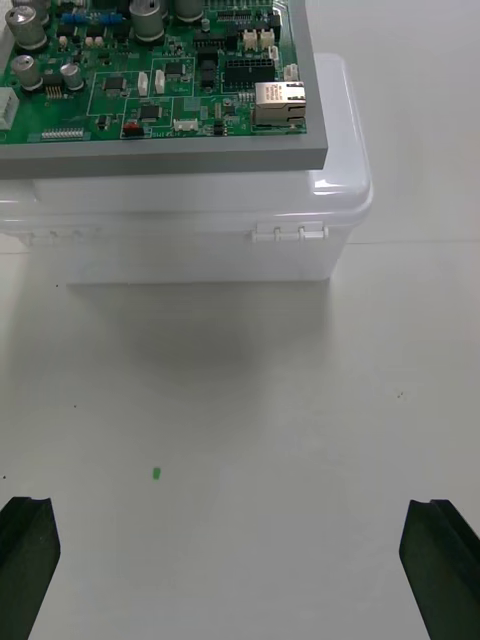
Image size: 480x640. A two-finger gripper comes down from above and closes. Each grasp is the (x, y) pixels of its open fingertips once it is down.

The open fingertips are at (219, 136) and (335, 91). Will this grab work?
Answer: Yes

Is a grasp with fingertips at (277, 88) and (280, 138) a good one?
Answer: Yes

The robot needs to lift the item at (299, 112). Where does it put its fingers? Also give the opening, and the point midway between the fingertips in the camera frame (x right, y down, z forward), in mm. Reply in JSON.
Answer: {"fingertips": [[226, 112], [331, 113]], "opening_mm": 54, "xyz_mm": [23, -108, 203]}

